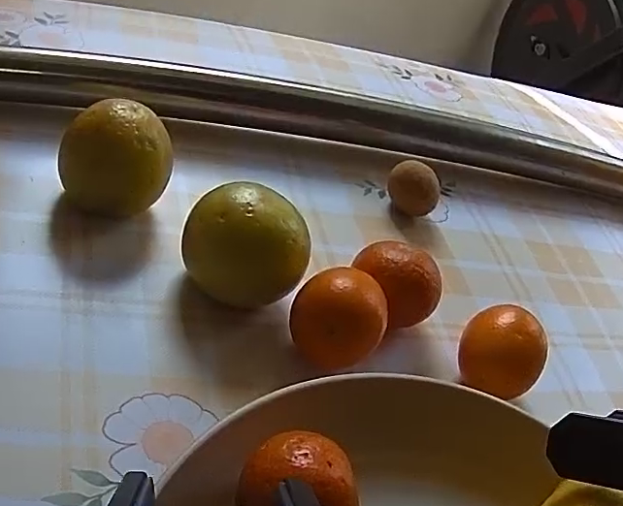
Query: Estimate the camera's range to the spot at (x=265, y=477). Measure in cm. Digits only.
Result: 17.5
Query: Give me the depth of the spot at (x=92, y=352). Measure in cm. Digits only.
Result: 23.4
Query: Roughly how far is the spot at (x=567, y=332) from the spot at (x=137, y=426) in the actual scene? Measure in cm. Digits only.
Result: 21.9
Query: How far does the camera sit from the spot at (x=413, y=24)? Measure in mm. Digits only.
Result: 1588
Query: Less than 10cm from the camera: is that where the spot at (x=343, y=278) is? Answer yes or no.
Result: No
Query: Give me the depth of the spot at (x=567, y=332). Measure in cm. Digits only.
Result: 34.1
